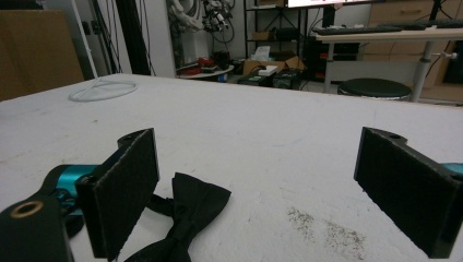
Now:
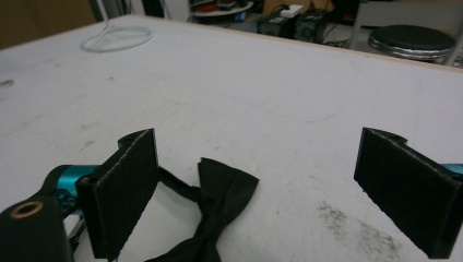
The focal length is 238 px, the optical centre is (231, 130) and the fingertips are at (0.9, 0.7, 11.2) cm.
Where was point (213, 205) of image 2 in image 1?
[185, 211]
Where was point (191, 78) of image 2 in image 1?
[172, 117]
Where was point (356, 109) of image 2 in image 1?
[321, 134]
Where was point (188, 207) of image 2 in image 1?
[162, 222]
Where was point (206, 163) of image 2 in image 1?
[180, 177]
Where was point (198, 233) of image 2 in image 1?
[169, 236]
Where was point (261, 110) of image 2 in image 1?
[235, 139]
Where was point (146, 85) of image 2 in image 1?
[129, 125]
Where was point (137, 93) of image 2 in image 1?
[119, 131]
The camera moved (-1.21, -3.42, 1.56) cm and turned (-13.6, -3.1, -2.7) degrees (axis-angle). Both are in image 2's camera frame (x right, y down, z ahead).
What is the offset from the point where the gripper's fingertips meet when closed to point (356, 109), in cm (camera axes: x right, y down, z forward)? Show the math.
Same point in image 1: (321, 134)
Lens distortion: small
Without the rotation = (321, 134) rotated by (13.6, 3.1, 2.7) degrees = (339, 81)
Parallax in y = 81 - 109 = -28 px
Pixels from centre = 81 - 130 = -49 px
Depth = (focal length * move down - pixels from centre * move ahead) / parallax = (238 * (-3.42) - (-49) * 1.56) / (-28) = (-813.96 - (-76.44)) / (-28) = -737.52 / (-28) = 26.3 cm
Right of the camera = (x - centre x) * depth / focal length = (356 - 231) * 26.3 / 238 = 13.8 cm
Down from the camera = (y - centre y) * depth / focal length = (109 - 130) * 26.3 / 238 = -2.3 cm
From the fingertips = (right, down, depth) - fingertips = (13.8, -2.3, 26.3) - (0.9, 0.7, 11.2) = (12.9, -3.0, 15.1) cm
Between the fingers? no
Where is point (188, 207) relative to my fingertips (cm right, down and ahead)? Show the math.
Same point in image 1: (162, 222)
Lens distortion: small
Without the rotation = (162, 222) rotated by (13.6, 3.1, 2.7) degrees = (177, 158)
Parallax in y = 158 - 207 = -49 px
Pixels from centre = 158 - 130 = 28 px
Depth = (focal length * move down - pixels from centre * move ahead) / parallax = (238 * (-3.42) - 28 * 1.56) / (-49) = (-813.96 - 43.68) / (-49) = -857.64 / (-49) = 17.5 cm
Right of the camera = (x - centre x) * depth / focal length = (188 - 231) * 17.5 / 238 = -3.2 cm
Down from the camera = (y - centre y) * depth / focal length = (207 - 130) * 17.5 / 238 = 5.7 cm
From the fingertips = (right, down, depth) - fingertips = (-3.2, 5.7, 17.5) - (0.9, 0.7, 11.2) = (-4.1, 5.0, 6.3) cm
Between the fingers? no
